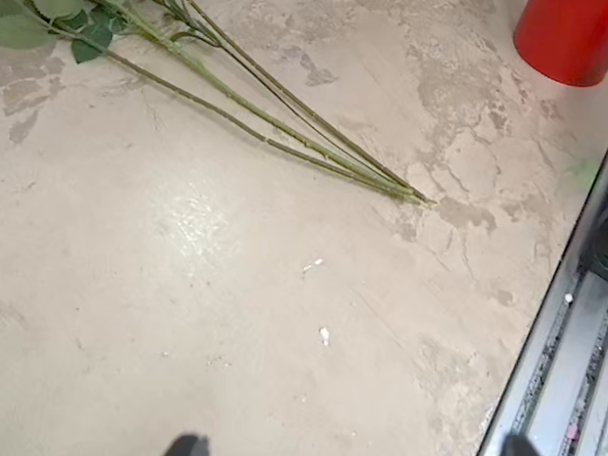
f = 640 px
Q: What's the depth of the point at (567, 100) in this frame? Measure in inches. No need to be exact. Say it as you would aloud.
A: Twenty-four inches
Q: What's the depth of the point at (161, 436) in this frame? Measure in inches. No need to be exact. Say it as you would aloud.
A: Fifteen inches
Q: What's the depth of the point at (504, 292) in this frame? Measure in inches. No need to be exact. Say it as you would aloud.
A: Eighteen inches
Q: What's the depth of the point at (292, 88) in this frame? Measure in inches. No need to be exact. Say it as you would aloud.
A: Twenty-two inches
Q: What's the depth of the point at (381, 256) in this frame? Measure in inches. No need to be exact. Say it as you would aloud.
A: Eighteen inches
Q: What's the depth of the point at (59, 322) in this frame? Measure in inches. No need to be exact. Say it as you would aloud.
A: Sixteen inches
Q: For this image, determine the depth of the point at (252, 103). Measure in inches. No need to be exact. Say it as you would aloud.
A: Twenty-one inches
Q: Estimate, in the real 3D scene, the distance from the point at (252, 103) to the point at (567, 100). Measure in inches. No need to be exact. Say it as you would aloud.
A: Thirteen inches
